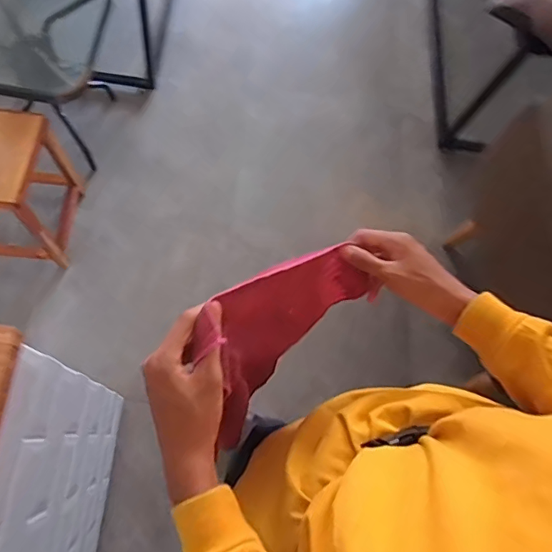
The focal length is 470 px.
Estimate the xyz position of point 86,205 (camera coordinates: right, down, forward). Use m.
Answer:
(-0.625, -0.233, 1.456)

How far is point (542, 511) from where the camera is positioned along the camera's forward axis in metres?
0.27

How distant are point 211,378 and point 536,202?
121.4 centimetres

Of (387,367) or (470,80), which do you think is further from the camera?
(470,80)

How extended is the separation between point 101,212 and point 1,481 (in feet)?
3.52

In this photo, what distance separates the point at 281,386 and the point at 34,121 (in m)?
1.02

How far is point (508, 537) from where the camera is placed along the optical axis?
269 millimetres

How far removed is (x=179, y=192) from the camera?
1.55m

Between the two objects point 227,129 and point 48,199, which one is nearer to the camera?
point 48,199

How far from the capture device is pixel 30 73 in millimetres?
1094

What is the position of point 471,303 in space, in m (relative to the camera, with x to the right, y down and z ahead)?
(0.189, 0.023, 0.516)

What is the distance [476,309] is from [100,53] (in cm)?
151.6

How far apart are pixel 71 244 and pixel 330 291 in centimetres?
111.2

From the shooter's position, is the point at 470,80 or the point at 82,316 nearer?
the point at 82,316

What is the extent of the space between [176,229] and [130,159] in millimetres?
321

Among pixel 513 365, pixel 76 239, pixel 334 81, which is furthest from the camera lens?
pixel 334 81

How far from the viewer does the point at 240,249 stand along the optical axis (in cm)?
148.2

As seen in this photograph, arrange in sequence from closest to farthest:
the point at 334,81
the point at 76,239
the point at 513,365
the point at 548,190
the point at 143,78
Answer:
the point at 513,365 < the point at 548,190 < the point at 76,239 < the point at 143,78 < the point at 334,81

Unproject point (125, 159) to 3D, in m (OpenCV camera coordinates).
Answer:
(-0.540, -0.419, 1.590)

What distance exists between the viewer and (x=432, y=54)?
6.007 ft

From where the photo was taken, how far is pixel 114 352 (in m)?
1.40

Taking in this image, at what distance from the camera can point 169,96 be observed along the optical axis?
1.69 meters

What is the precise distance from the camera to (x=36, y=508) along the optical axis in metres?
0.65
